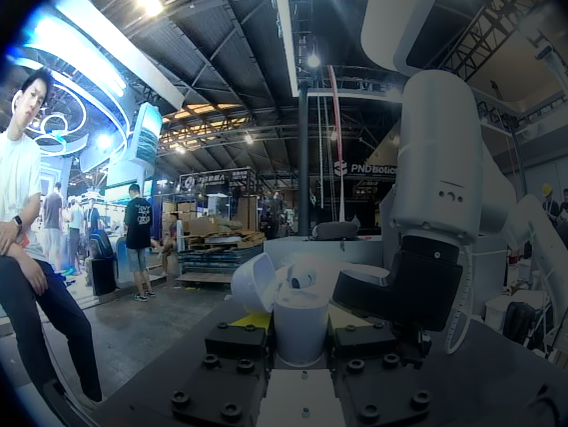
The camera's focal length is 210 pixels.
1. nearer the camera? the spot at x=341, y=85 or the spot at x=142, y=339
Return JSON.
{"value": "spot at x=142, y=339"}
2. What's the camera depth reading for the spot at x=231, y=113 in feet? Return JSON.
{"value_ft": 16}
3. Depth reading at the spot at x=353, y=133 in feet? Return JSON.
{"value_ft": 17}
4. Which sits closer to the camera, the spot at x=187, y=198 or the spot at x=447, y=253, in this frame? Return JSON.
{"value": "spot at x=447, y=253"}
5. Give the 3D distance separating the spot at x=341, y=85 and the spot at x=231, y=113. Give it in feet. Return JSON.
{"value_ft": 10}
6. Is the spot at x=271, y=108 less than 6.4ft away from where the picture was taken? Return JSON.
{"value": false}
